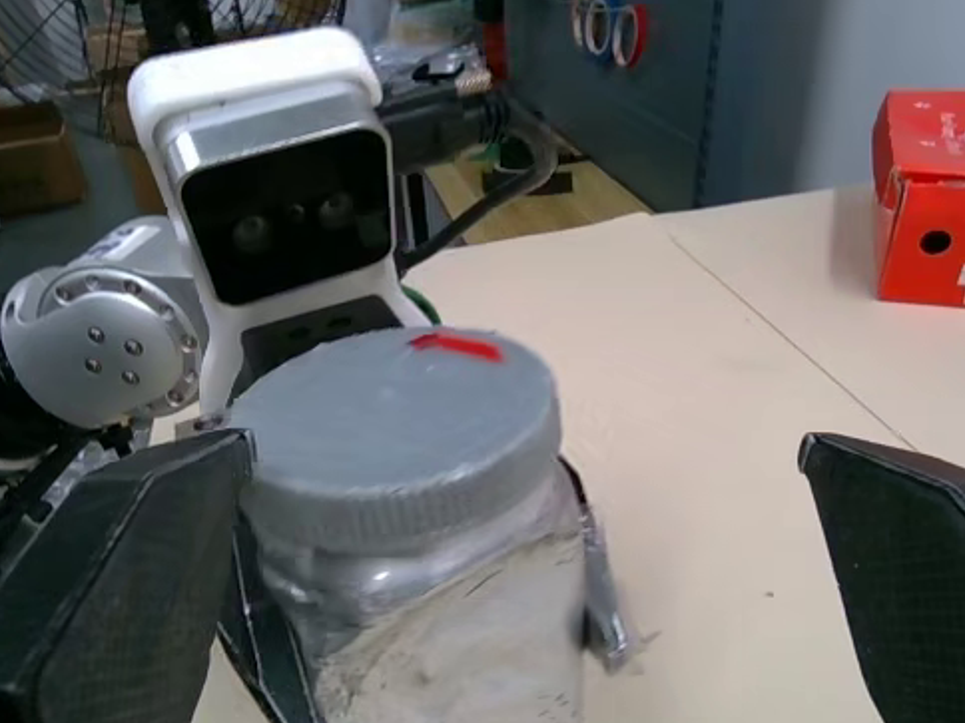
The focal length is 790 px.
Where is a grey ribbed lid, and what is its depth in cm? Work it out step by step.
Pixel: (395, 441)
Edges: (258, 465), (558, 409)
Size in pixels = √((558 − 258)² + (465 − 409)²) = 305 px
Real size ≈ 4.2 cm
Distance from the camera = focal length × real size / size in pixels = 790 × 4.2 / 305 = 10.9 cm
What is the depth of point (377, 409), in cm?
11.6
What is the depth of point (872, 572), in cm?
8.5
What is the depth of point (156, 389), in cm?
25.0
